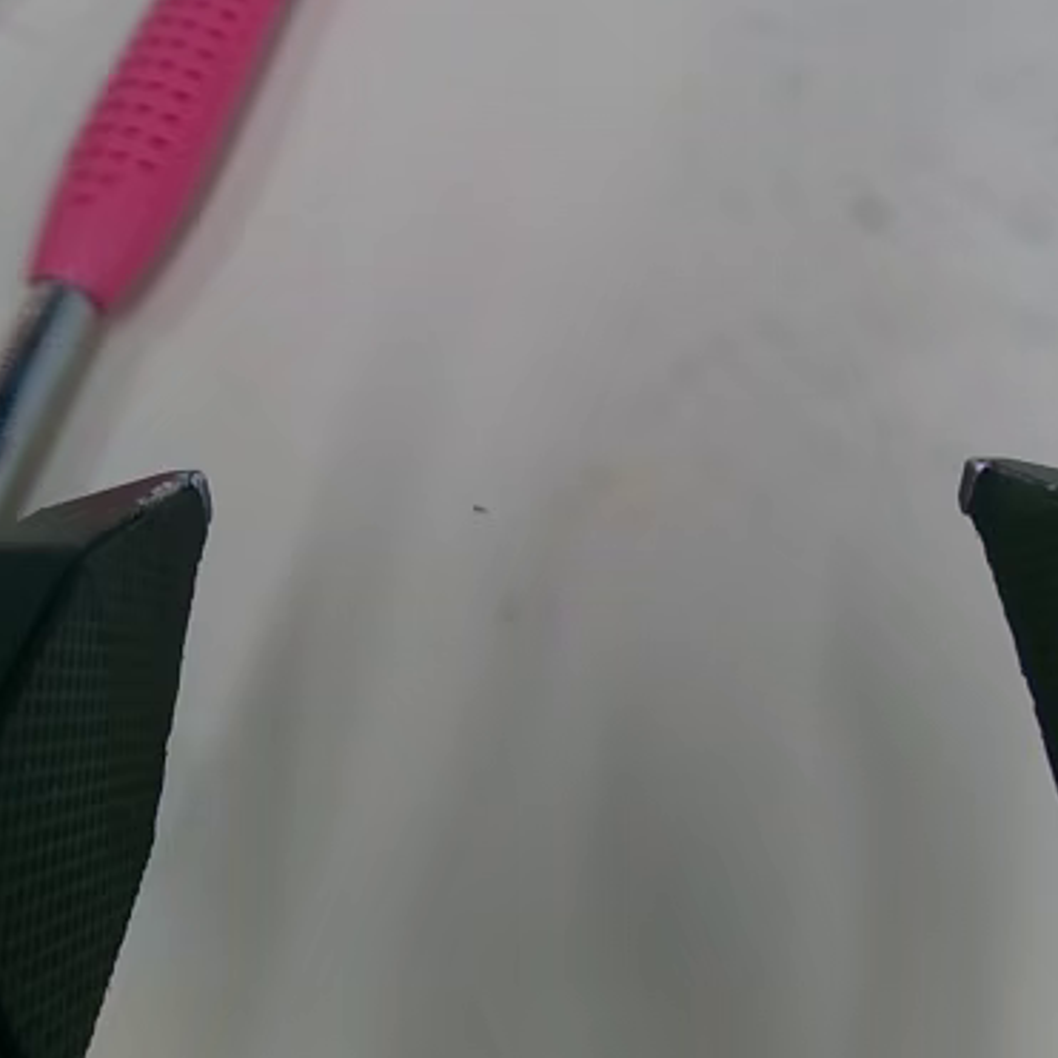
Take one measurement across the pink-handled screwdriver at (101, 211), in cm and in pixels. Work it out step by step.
Actual span ≈ 1.9 cm
Edge pixels: (55, 188), (167, 244)
Span in pixels = √((167 − 55)² + (244 − 188)²) = 125 px
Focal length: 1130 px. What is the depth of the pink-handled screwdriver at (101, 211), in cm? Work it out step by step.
Distance = focal length × actual span / span in pixels = 1130 × 1.9 / 125 = 17.2 cm
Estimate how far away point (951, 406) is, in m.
0.167
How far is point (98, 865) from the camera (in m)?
0.073
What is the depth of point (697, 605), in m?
0.156
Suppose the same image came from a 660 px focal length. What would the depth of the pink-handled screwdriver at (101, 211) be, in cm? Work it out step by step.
Distance = focal length × actual span / span in pixels = 660 × 1.9 / 125 = 10.0 cm
